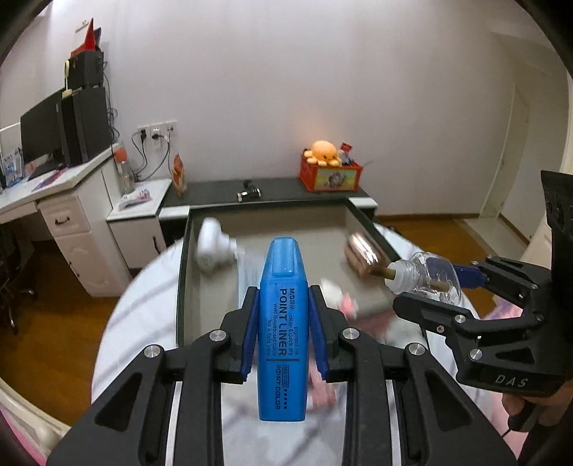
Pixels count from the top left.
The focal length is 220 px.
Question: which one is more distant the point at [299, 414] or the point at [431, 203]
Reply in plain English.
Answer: Between the point at [299, 414] and the point at [431, 203], the more distant from the lens is the point at [431, 203].

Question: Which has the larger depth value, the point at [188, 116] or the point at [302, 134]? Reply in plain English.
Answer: Between the point at [188, 116] and the point at [302, 134], the more distant from the lens is the point at [302, 134].

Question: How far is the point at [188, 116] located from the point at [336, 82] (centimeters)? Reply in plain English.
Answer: The segment joining the point at [188, 116] and the point at [336, 82] has a length of 88 cm.

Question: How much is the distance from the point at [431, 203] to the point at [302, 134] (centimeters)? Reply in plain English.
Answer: Going straight from the point at [431, 203] to the point at [302, 134] covers 153 cm.

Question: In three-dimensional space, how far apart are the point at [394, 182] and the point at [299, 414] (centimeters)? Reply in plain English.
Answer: Measured point to point, the point at [394, 182] and the point at [299, 414] are 183 cm apart.

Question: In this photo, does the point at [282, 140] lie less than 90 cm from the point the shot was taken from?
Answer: No

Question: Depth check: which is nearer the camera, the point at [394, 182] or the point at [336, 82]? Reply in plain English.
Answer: Of the point at [394, 182] and the point at [336, 82], the shallower in depth is the point at [336, 82].

